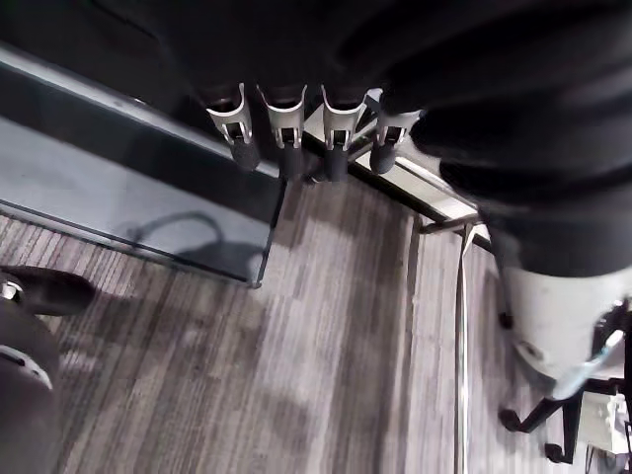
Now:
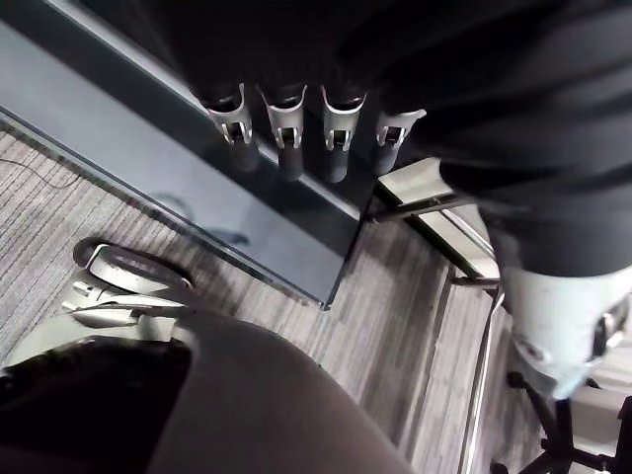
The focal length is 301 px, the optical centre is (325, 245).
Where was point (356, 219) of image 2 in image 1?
[276, 177]
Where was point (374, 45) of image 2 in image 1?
on the gripper
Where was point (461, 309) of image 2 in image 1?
[435, 258]
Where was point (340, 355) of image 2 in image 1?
[302, 334]
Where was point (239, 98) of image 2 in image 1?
on the gripper
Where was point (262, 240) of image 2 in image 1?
[154, 221]
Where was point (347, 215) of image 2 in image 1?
[264, 175]
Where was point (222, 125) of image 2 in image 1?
on the gripper
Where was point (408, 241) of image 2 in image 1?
[361, 198]
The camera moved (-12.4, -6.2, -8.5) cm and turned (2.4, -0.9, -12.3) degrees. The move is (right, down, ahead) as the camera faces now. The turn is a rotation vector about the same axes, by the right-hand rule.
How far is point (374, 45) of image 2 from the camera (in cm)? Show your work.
Match in image 1: it moves with the camera, so can't triangulate
Depth ≈ 5.9 cm
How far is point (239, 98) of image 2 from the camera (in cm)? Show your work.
Match in image 1: it moves with the camera, so can't triangulate
Depth ≈ 11.2 cm
